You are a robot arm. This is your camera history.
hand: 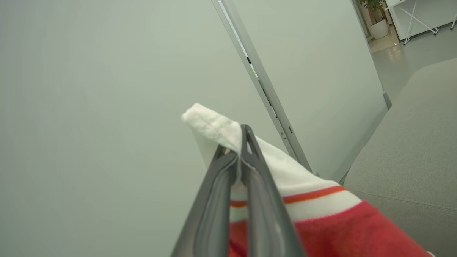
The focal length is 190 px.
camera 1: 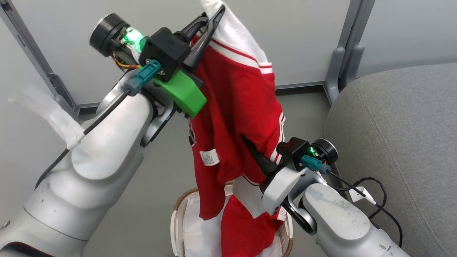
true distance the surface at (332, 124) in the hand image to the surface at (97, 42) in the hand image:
103.7 centimetres
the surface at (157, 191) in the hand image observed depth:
57.6 centimetres
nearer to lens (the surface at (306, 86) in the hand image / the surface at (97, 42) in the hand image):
The surface at (97, 42) in the hand image
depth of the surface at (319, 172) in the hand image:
90.1 centimetres
